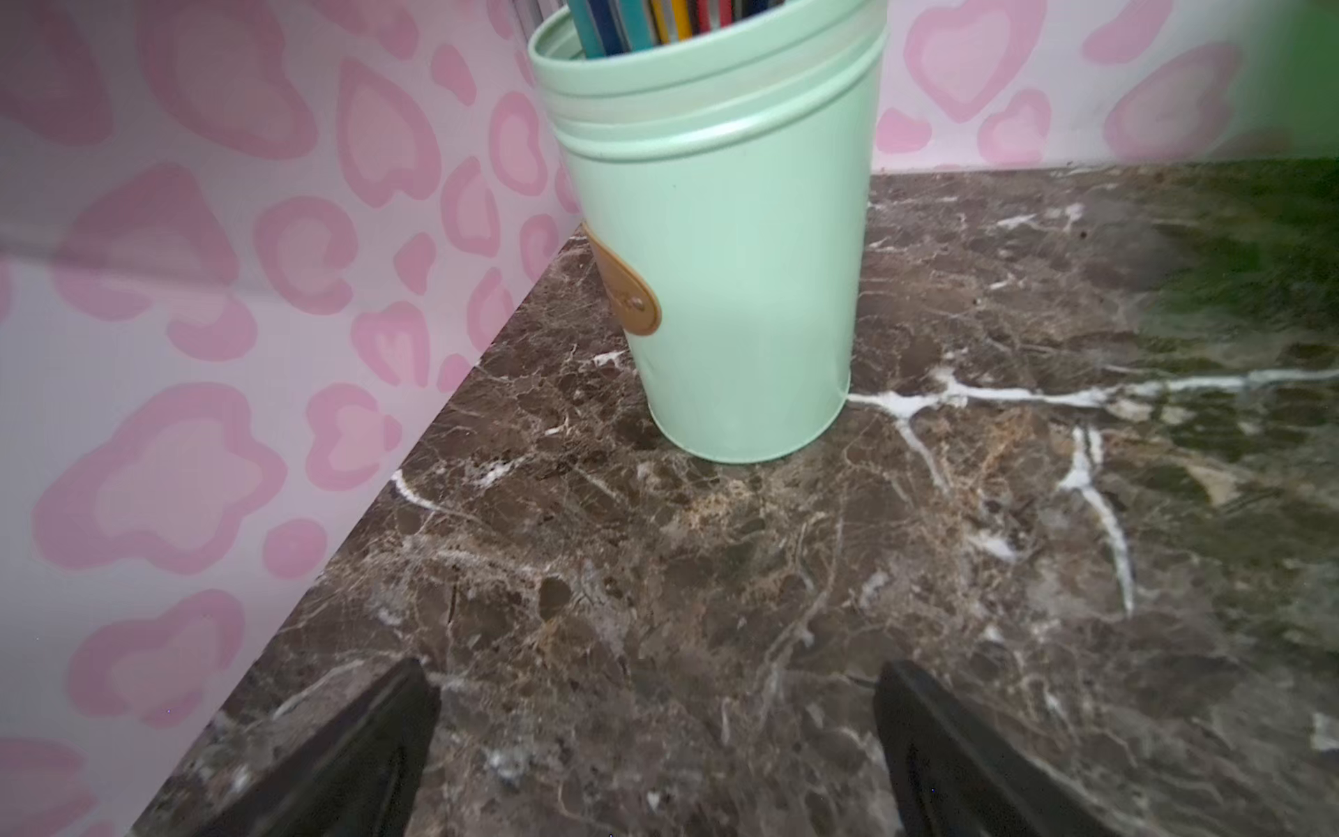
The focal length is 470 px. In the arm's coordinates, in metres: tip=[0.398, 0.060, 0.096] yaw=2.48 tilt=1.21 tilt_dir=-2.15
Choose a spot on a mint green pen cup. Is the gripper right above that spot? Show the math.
Mint green pen cup: at (716, 252)
Going straight down, the gripper lands at: (716, 756)
Gap right in the image ≈ 0.025 m
Gap up in the image ≈ 0.103 m
Image right, in the arm's axes = (cos(yaw), sin(yaw)) = (cos(2.48), sin(2.48)) = (-0.789, 0.614)
Image up, in the arm's axes = (-sin(yaw), cos(yaw)) = (-0.614, -0.789)
Move = gap right × image right + gap up × image up = 0.025 × (-0.789, 0.614) + 0.103 × (-0.614, -0.789) = (-0.083, -0.066) m
Target = tip + move = (0.398, 0.060) + (-0.083, -0.066) = (0.315, -0.006) m
Length of the move = √((-0.083)² + (-0.066)²) = 0.106 m
Lined up (within 0.02 m)? 0.106 ≥ 0.02, so no
